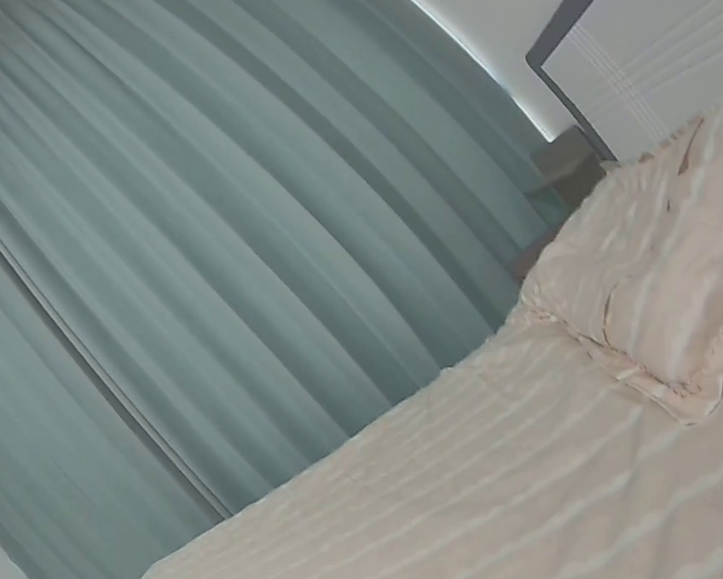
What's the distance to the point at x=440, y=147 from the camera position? Approximately 1.43 m
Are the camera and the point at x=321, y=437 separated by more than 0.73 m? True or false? True
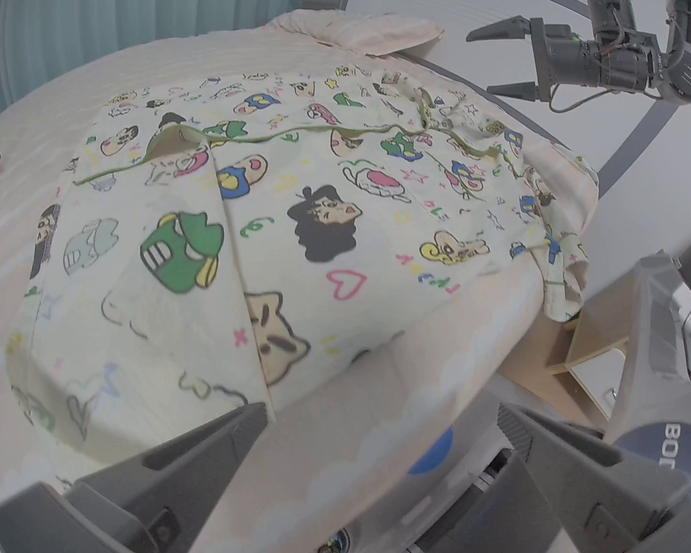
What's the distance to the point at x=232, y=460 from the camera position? Approximately 0.07 m
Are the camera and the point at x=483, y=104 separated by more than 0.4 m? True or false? True
